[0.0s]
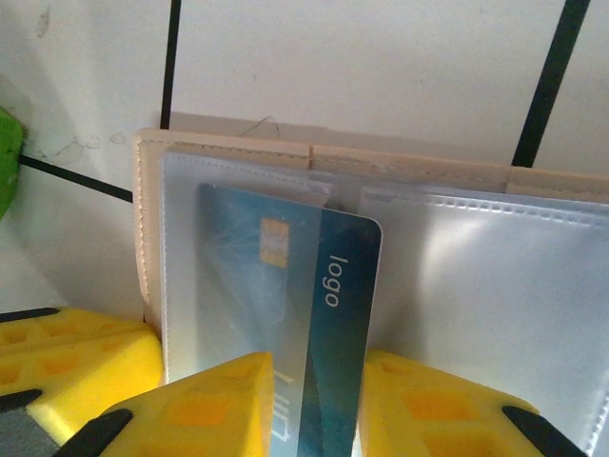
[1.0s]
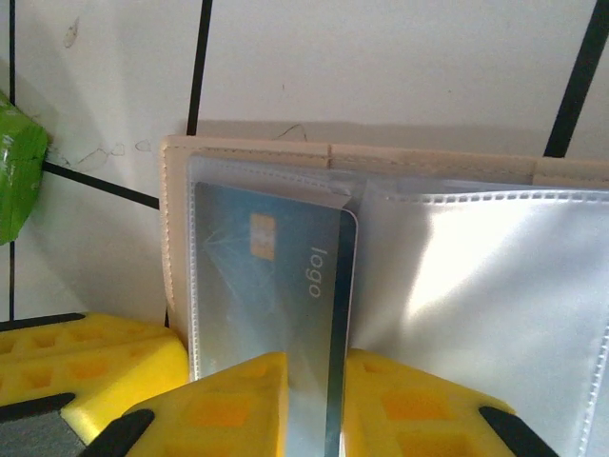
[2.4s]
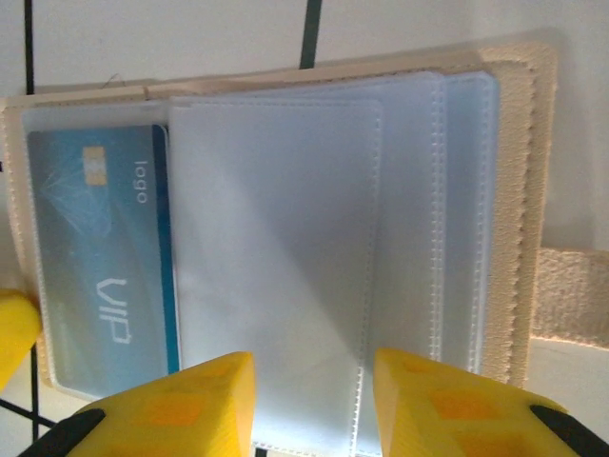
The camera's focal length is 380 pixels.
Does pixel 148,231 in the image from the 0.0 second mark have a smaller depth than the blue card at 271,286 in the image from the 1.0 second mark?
No.
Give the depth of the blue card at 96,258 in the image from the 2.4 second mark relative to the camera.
0.115 m.
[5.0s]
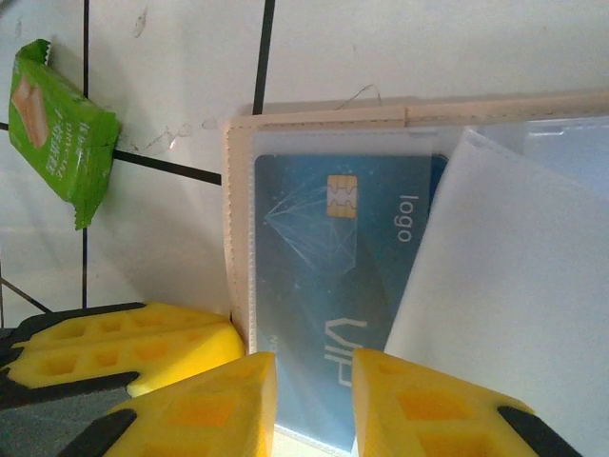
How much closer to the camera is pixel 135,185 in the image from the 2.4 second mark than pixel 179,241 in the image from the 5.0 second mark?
0.043 m.
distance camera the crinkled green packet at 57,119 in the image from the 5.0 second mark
0.155 m.
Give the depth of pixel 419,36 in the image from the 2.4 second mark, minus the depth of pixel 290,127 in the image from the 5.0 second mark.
-0.027 m.
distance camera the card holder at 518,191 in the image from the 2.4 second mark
0.083 m.
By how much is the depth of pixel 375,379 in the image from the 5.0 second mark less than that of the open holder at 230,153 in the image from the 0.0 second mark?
0.030 m.
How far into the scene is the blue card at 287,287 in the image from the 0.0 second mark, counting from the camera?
0.093 m.
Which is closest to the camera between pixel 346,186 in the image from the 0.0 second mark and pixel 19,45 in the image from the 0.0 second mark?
Pixel 346,186 in the image from the 0.0 second mark.
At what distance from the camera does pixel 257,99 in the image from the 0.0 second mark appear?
0.102 m.
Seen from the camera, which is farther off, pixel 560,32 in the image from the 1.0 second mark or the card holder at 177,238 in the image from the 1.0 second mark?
The card holder at 177,238 in the image from the 1.0 second mark.
